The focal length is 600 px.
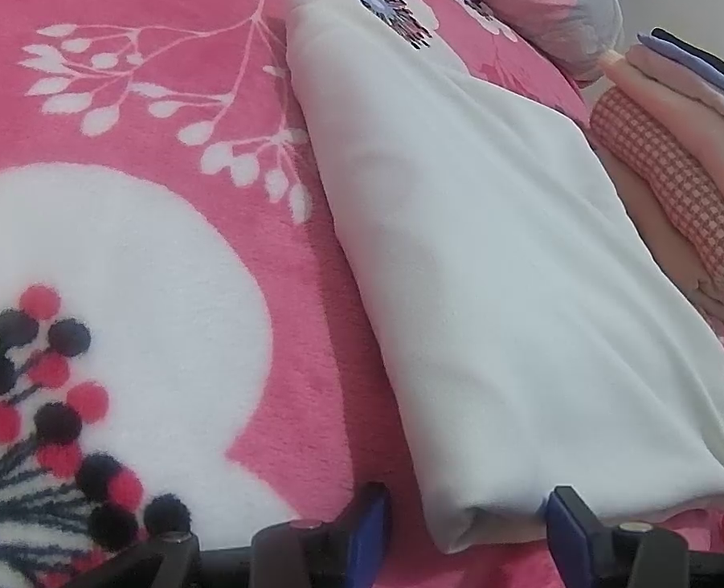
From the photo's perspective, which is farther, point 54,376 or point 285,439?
point 285,439

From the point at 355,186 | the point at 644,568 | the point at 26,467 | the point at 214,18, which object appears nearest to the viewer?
the point at 644,568

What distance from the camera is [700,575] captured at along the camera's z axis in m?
0.078

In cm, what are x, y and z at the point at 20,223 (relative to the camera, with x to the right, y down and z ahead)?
(-9.0, -2.0, 13.7)

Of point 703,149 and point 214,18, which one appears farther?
point 703,149

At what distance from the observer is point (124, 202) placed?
0.545ft

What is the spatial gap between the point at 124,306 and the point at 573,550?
12.0 cm

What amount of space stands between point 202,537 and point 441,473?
59mm

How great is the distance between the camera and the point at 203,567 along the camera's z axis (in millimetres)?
93

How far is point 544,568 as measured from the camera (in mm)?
169

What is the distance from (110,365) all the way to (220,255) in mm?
56

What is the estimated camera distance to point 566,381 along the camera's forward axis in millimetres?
180

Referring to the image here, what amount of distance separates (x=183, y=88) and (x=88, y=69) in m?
0.042

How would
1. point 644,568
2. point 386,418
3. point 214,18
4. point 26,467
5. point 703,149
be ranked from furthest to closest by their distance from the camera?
point 703,149 → point 214,18 → point 386,418 → point 26,467 → point 644,568

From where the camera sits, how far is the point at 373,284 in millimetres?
186

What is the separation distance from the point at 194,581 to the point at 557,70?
113.4 centimetres

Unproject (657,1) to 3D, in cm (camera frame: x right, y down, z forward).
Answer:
(102.4, -111.9, 181.8)

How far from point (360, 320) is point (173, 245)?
0.068 metres

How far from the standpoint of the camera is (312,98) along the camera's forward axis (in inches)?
9.94

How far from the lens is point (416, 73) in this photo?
0.895ft

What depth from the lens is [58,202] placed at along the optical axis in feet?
0.492

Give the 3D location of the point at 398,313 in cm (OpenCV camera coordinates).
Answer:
(1.0, 0.6, 17.4)

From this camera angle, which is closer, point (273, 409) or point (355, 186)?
point (273, 409)
